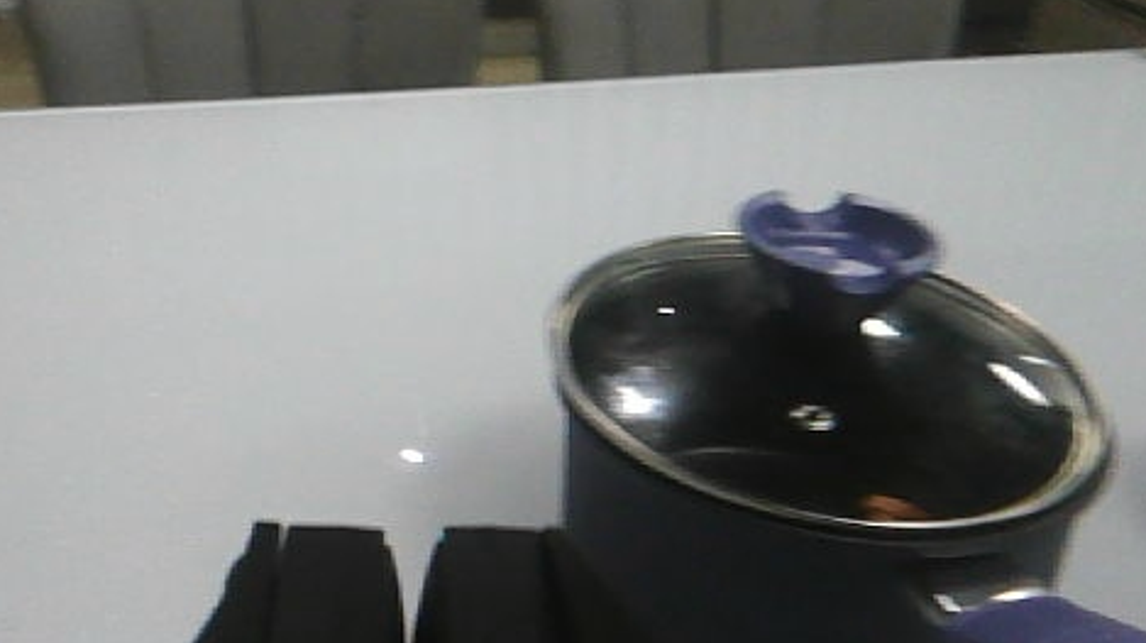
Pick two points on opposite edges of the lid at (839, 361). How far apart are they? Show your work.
Actual size ≈ 16.3 cm
Edge pixels: (554, 352), (1075, 370)
Apparent size = √((1075 − 554)² + (370 − 352)²) = 521 px
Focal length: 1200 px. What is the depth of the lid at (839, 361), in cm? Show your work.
Distance from the camera = focal length × actual size ÷ apparent size = 1200 × 16.3 ÷ 521 = 37.5 cm
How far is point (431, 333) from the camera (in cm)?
59.2
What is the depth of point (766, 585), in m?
0.339
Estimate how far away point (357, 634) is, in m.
0.093
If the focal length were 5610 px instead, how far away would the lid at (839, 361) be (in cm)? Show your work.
Distance from the camera = focal length × actual size ÷ apparent size = 5610 × 16.3 ÷ 521 = 175.5 cm
